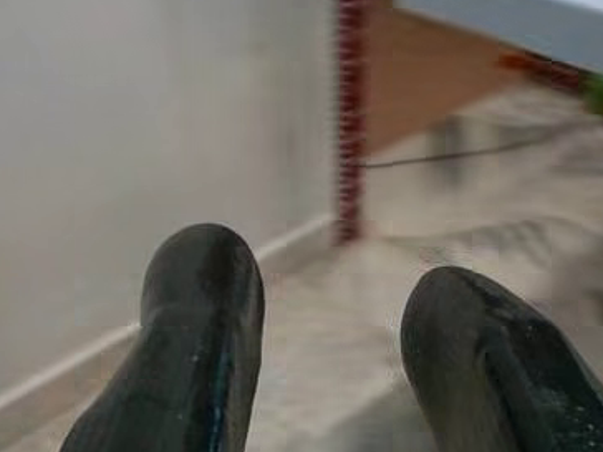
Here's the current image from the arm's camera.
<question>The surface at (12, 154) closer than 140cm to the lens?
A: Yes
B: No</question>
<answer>A</answer>
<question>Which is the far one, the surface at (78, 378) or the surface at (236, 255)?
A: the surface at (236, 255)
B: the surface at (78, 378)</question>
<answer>B</answer>
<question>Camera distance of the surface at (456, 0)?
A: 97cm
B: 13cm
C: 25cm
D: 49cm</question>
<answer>D</answer>
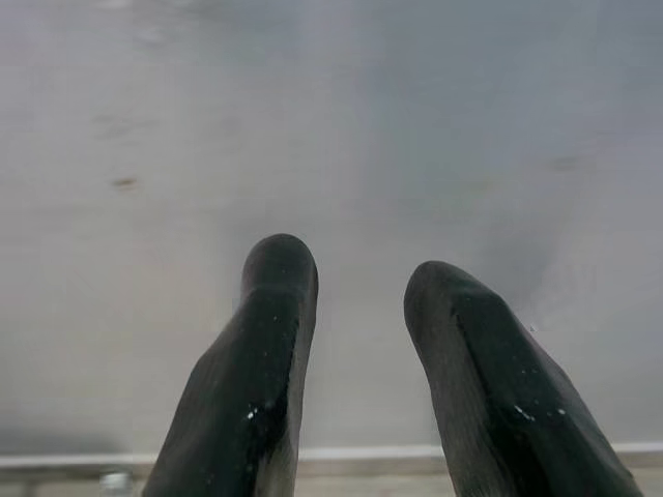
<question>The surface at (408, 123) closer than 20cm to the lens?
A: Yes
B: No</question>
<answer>B</answer>
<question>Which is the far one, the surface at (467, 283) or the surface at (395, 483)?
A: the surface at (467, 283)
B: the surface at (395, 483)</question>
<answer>B</answer>
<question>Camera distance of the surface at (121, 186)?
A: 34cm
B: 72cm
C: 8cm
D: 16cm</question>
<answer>A</answer>
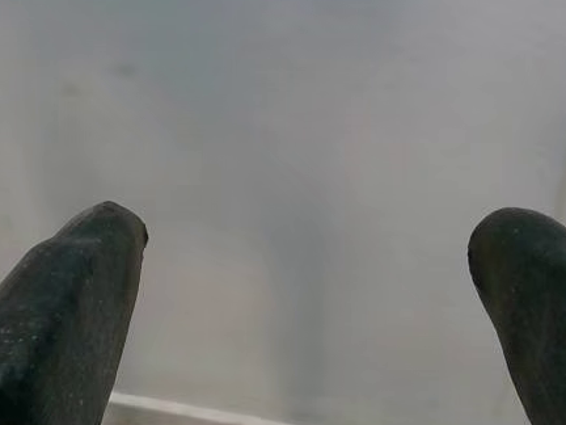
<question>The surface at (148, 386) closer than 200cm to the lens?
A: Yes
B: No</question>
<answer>A</answer>
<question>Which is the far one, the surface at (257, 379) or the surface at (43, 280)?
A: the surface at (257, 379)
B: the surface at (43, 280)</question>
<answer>A</answer>
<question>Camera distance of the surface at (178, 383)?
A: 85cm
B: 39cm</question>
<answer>A</answer>
